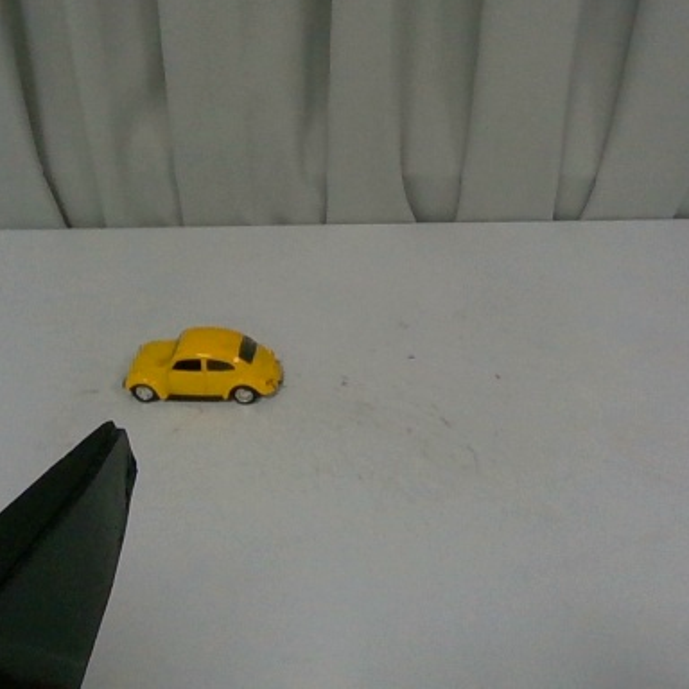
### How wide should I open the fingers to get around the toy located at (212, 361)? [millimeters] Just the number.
49

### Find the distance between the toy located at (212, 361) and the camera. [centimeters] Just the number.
47.3

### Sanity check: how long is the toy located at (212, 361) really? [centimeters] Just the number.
10.4

